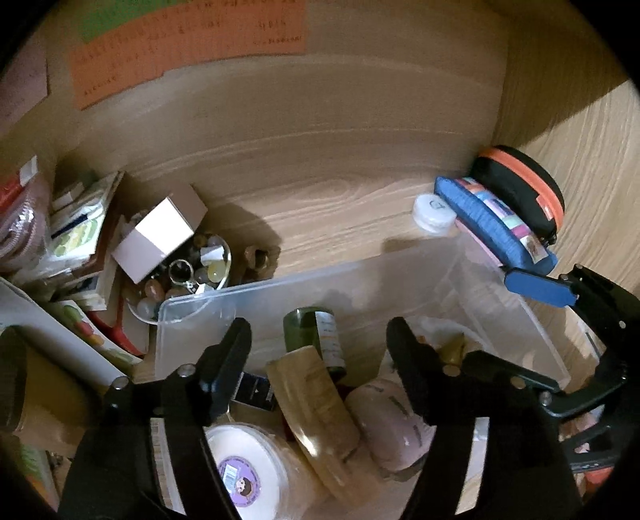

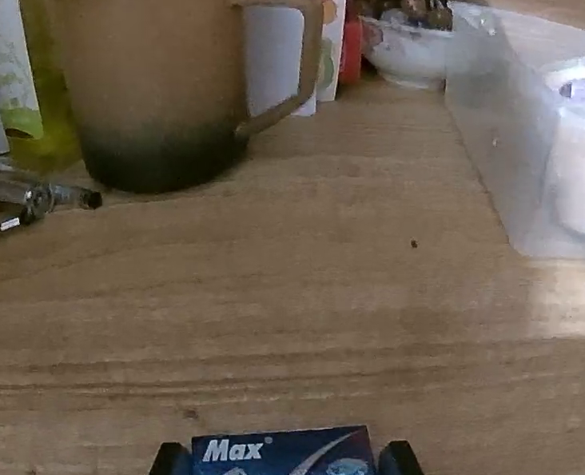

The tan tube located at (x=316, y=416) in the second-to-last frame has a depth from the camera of 10 centimetres.
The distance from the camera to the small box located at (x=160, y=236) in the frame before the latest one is 15 centimetres.
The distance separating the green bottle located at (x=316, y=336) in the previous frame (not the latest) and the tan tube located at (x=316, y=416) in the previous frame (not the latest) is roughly 7 centimetres.
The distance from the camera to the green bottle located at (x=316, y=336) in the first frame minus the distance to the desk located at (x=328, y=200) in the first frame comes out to -12 centimetres.
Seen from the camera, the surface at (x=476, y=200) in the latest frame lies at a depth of 23 centimetres.
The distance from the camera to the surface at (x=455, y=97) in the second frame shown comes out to 29 centimetres.
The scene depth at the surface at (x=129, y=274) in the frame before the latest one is 15 centimetres.
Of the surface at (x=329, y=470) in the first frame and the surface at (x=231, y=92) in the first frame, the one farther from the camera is the surface at (x=231, y=92) in the first frame.
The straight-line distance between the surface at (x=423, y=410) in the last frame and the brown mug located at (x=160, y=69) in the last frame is 16 centimetres.
